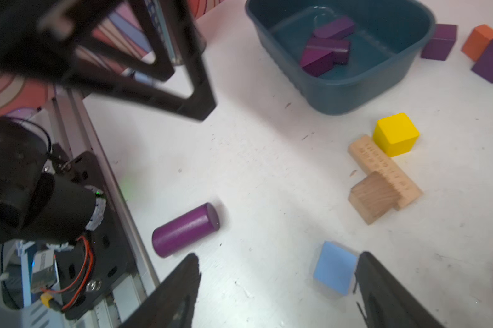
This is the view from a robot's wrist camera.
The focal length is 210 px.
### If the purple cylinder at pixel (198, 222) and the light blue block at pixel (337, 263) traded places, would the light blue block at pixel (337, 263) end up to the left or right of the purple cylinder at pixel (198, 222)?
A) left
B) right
A

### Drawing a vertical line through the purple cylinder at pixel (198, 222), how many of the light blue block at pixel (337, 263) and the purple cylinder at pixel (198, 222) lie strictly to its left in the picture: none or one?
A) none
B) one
A

